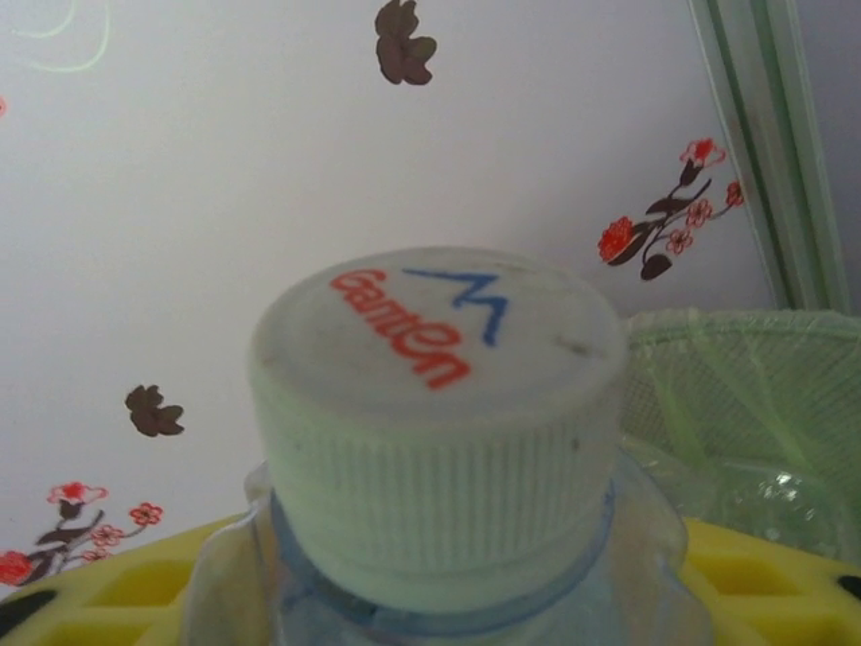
**Question:** Before grasping the white cap seen at x=437, y=419, what lateral and vertical alignment move is needed in cm? Reply in plain English.
**Answer:** The alignment correction needed for the white cap seen at x=437, y=419 in the gripper's frame is 0.1 centimeters left and 3.8 centimeters up.

**Question:** how far away is the white cap seen at x=437, y=419 from the camera in this shot
[cm] Reply in plain English.
**Answer:** The white cap seen at x=437, y=419 is at a depth of 5.9 centimeters.

